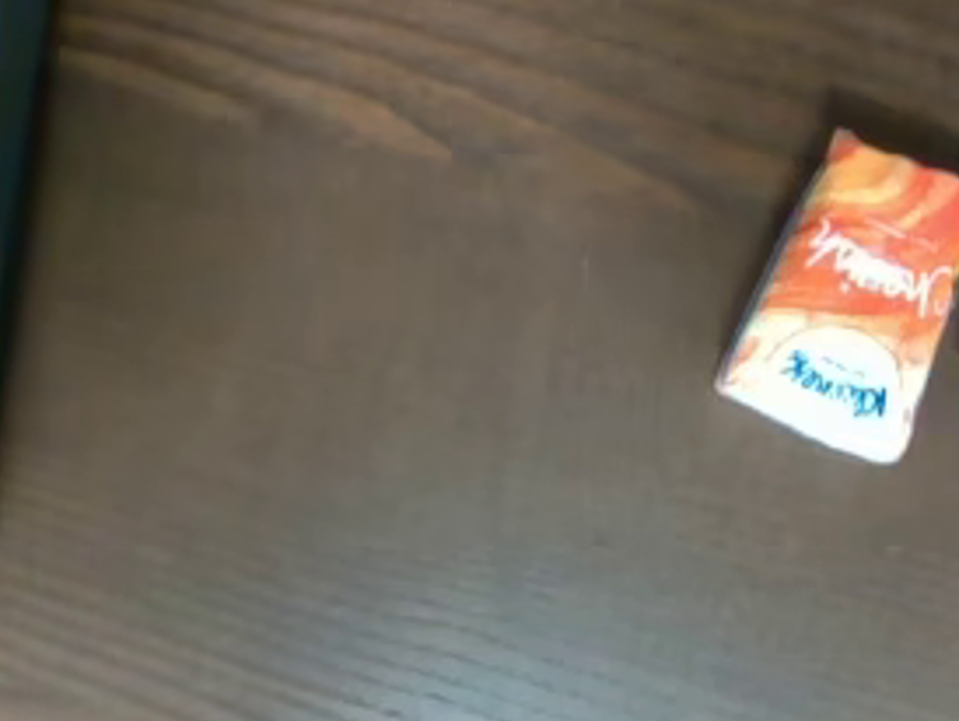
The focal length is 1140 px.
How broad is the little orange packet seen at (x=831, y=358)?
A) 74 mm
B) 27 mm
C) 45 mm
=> C)
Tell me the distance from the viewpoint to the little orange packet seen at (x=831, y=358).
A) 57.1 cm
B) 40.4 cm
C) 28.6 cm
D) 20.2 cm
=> C)
